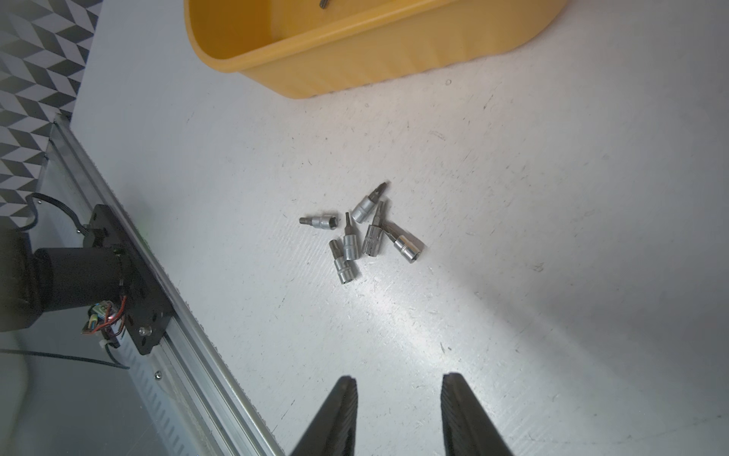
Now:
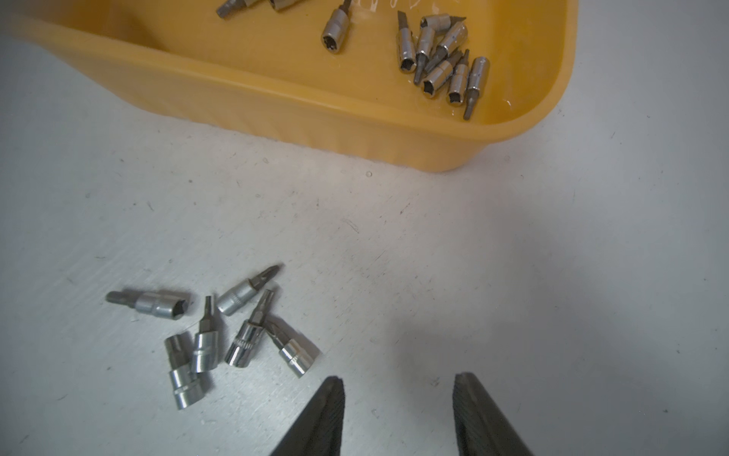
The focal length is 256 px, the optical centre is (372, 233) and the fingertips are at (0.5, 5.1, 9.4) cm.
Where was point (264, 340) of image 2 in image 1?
[383, 237]
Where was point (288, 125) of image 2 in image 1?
[372, 62]
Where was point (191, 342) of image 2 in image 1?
[342, 242]
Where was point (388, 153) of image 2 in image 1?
[457, 50]
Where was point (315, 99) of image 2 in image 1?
[375, 15]
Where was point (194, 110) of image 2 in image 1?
[318, 82]
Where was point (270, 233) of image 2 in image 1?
[377, 159]
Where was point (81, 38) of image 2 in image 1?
[252, 54]
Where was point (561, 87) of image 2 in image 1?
out of view
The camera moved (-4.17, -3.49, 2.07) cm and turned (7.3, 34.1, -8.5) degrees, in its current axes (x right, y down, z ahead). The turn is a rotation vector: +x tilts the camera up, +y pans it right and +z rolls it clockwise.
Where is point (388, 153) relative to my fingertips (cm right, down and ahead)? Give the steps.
In image 1: (457, 50)
Lens distortion: small
Corrected for the turn = (457, 50) rotated by (-7.3, -34.1, 8.5) degrees = (321, 103)
Shift in x = 321 - 388 = -67 px
Pixels from centre = 321 - 372 = -51 px
Depth = (focal length × move right - pixels from centre × move ahead) / shift = (256 × (-4.17) - (-51) × 2.07) / (-67) = (-1067.52 - (-105.57)) / (-67) = -961.95 / (-67) = 14.4 cm
Right of the camera ≈ 0.9 cm
Down from the camera ≈ -4.2 cm
From the fingertips = (right, down, depth) - fingertips = (0.9, -4.2, 14.4) - (0.5, 5.1, 9.4) = (0.4, -9.3, 5.0) cm
Would the fingertips close on that exact spot? no
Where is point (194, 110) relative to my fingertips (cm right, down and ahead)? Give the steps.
In image 1: (318, 82)
Lens distortion: small, but non-square pixels can throw off triangulation
Depth ≈ 12.9 cm
Right of the camera ≈ -9.0 cm
Down from the camera ≈ -5.9 cm
From the fingertips = (right, down, depth) - fingertips = (-9.0, -5.9, 12.9) - (0.5, 5.1, 9.4) = (-9.5, -11.0, 3.5) cm
Would the fingertips close on that exact spot? no
